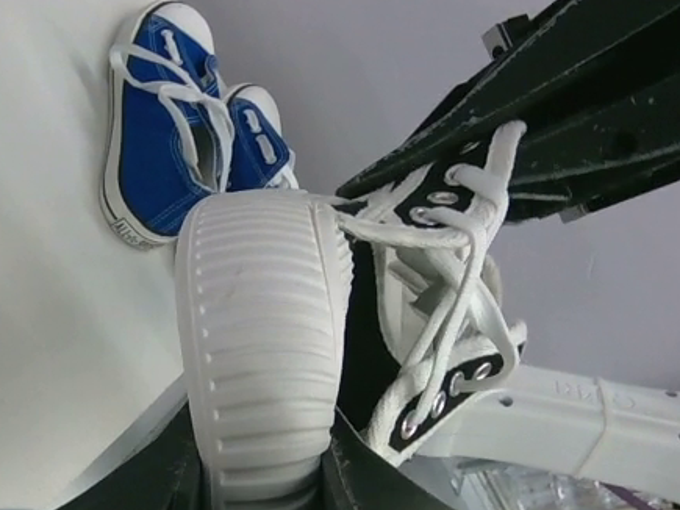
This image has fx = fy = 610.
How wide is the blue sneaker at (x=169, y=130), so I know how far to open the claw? 87 millimeters
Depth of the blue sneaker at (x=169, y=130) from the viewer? 417 millimeters
